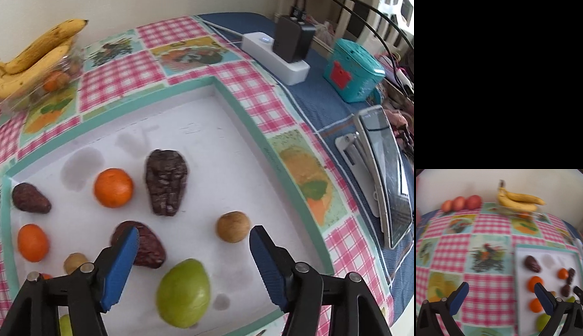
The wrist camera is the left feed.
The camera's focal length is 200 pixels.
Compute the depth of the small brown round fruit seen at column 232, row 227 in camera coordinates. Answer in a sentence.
The estimated depth of the small brown round fruit seen at column 232, row 227 from the camera is 5.6 in.
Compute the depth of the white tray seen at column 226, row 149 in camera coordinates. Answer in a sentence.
The estimated depth of the white tray seen at column 226, row 149 from the camera is 7.7 in.
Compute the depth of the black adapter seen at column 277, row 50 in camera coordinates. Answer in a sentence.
The estimated depth of the black adapter seen at column 277, row 50 from the camera is 9.4 in.
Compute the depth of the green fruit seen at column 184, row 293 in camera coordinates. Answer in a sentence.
The estimated depth of the green fruit seen at column 184, row 293 from the camera is 4.3 in.
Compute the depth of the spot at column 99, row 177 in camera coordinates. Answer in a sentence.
The estimated depth of the spot at column 99, row 177 from the camera is 5.9 in.
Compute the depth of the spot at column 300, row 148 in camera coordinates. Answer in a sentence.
The estimated depth of the spot at column 300, row 148 from the camera is 8.1 in.
